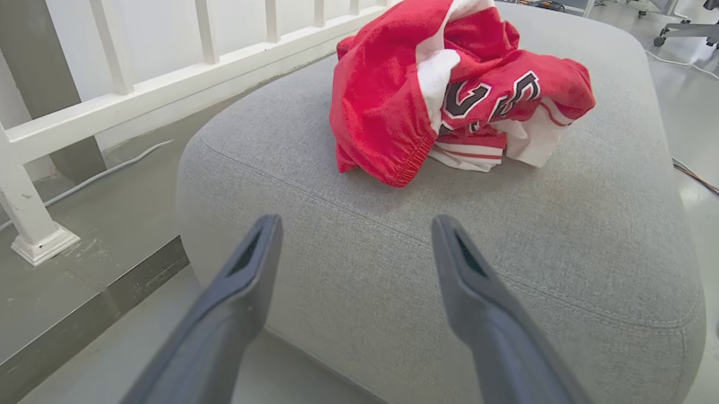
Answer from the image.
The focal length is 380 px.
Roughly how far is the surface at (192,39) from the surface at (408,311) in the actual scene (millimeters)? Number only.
928
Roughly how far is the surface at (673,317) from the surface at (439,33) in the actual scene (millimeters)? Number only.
286
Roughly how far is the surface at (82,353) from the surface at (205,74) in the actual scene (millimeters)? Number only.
525
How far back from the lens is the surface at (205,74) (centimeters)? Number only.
72.3
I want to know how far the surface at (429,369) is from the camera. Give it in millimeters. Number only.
343
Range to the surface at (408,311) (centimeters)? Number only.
32.7
